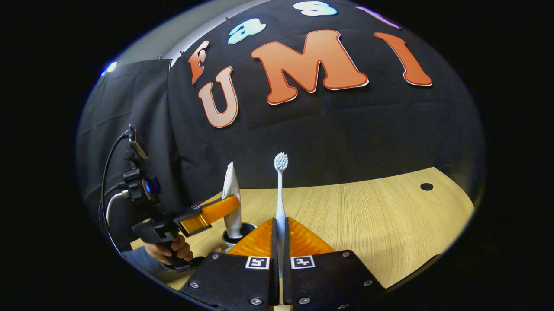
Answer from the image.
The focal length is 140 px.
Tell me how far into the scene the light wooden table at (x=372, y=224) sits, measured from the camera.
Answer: 21.7 centimetres
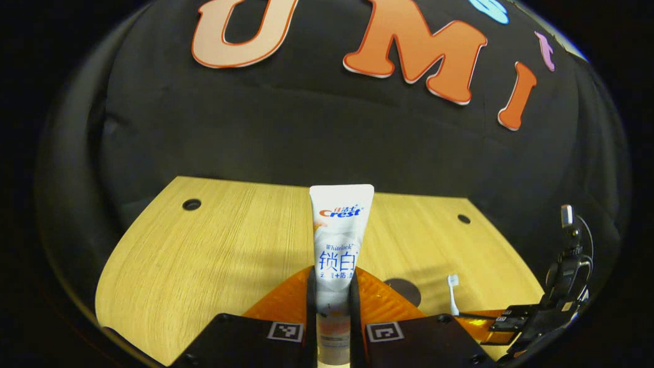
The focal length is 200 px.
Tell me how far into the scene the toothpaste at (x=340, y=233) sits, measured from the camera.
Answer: 12.0 centimetres
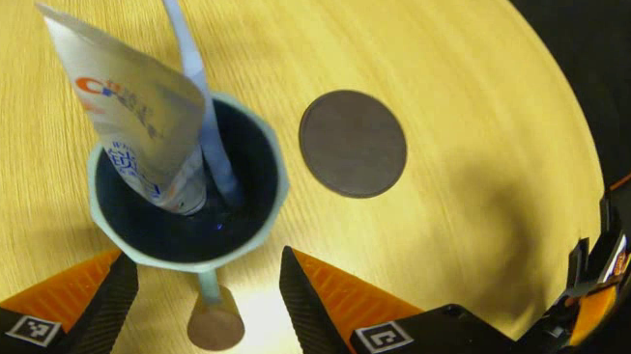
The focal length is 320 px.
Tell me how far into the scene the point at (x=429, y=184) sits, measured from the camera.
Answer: 29.3 centimetres
